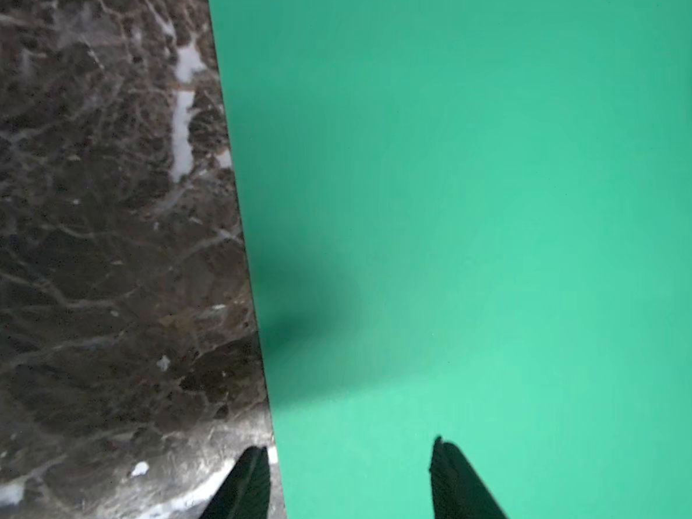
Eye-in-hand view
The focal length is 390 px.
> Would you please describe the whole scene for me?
A smooth, flat green sheet covers most of the view, with a soft shadow near its left edge. To its left is a dark brown stone-like surface. The tips of two dark gripper fingers show at the bottom.
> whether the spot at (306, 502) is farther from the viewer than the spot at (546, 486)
nope
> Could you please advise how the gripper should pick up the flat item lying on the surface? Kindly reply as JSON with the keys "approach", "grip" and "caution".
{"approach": "come in low at an exposed edge", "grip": "lift the edge slightly, then pinch it gently between the fingers", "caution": "avoid creasing it or scraping the surface underneath"}
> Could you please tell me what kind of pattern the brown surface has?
Marble-like, with pale veins and patches
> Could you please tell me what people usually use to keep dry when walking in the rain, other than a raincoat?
An umbrella
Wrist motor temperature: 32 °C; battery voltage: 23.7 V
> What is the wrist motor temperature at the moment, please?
32 °C
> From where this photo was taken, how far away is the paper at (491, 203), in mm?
148
